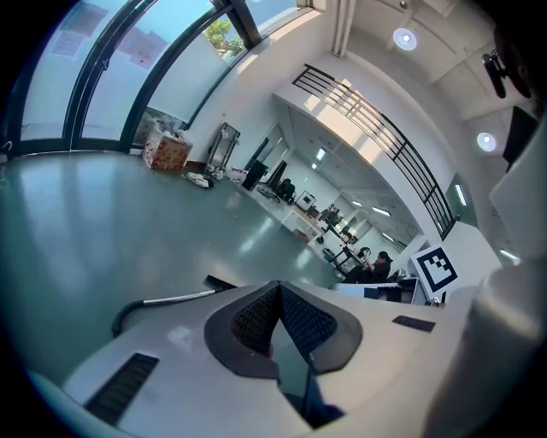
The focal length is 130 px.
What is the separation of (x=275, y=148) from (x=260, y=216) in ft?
14.771

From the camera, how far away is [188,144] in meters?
1.599

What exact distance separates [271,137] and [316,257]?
4.547 metres

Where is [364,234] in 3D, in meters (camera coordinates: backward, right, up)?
(-6.663, 5.118, -0.959)

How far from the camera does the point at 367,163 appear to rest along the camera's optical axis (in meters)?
2.356

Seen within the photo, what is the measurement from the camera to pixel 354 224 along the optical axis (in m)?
6.756

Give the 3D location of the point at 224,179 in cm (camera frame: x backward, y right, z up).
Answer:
(-294.6, -126.5, 95.2)

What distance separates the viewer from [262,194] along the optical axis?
521.0 cm

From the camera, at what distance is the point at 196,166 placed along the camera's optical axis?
2.254 m

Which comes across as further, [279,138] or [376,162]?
[279,138]

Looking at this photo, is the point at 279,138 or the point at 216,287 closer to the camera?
the point at 216,287

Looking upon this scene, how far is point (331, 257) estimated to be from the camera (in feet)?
12.135

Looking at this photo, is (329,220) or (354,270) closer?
(354,270)

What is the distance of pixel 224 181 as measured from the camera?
9.198 feet

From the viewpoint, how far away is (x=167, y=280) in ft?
2.142

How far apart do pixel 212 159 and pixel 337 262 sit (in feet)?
12.917

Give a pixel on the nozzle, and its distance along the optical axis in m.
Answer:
[220,281], 0.895 m

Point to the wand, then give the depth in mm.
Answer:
[175, 298], 583 mm

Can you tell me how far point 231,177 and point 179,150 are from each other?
195.8 centimetres
